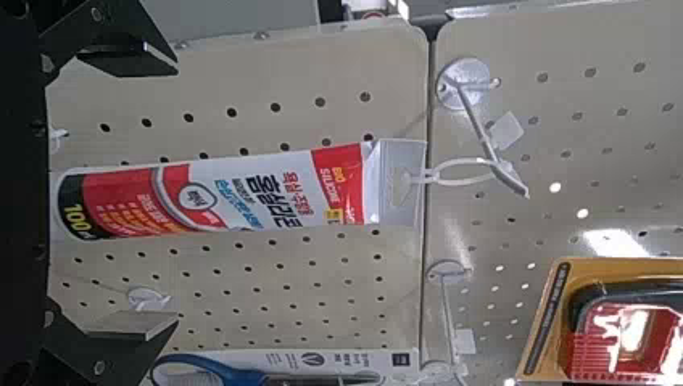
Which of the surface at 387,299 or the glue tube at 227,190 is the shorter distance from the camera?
It's the glue tube at 227,190.
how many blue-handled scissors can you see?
Just one
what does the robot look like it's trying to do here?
It seems to be lining up to grab the red and white tube package hanging on the pegboard.
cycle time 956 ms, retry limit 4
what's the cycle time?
The cycle time is 956 ms.
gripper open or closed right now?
Open
